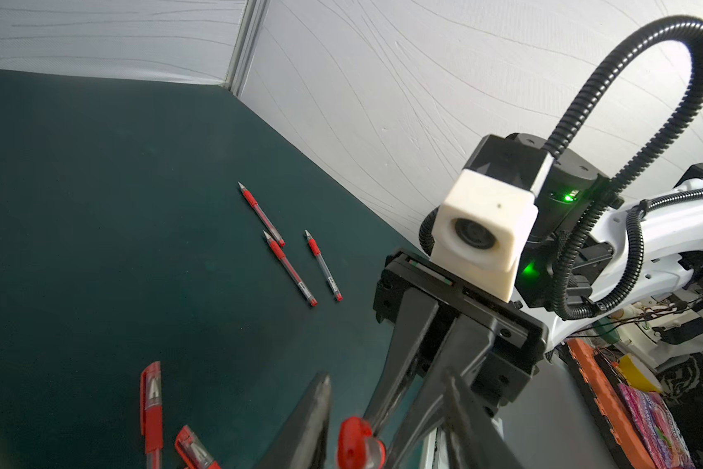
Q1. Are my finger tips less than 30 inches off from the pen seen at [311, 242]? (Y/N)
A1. Y.

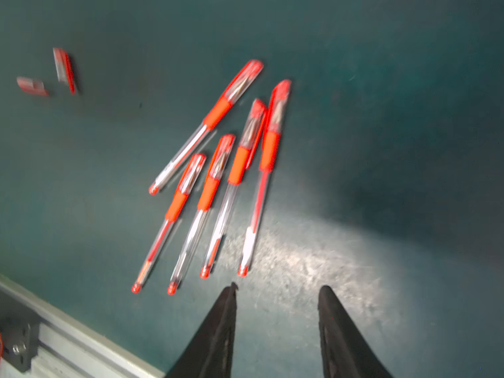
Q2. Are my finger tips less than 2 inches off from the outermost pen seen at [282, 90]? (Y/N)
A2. N.

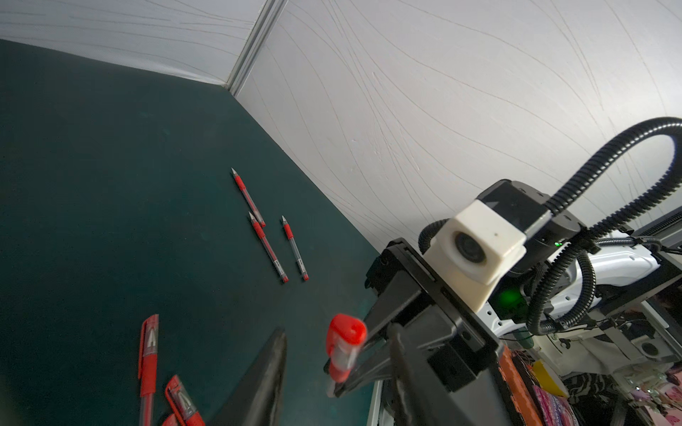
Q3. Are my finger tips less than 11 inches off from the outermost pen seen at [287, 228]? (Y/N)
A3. N.

